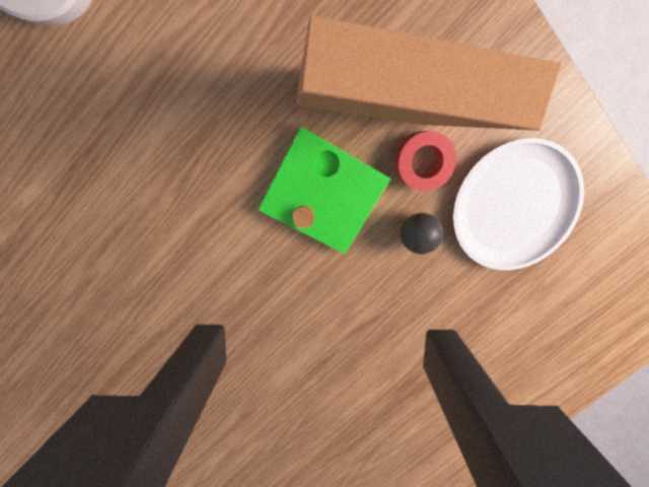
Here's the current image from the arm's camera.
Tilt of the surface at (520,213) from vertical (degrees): 90°
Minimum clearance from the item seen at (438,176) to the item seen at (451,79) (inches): 0.2 in
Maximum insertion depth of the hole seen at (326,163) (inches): 0.3 in
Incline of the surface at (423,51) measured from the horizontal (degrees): 0°
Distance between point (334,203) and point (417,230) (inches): 3.4 in
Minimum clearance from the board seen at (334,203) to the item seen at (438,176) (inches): 0.4 in
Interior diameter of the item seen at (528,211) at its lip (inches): 5.2 in
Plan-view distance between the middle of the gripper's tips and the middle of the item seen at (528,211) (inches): 8.9 in
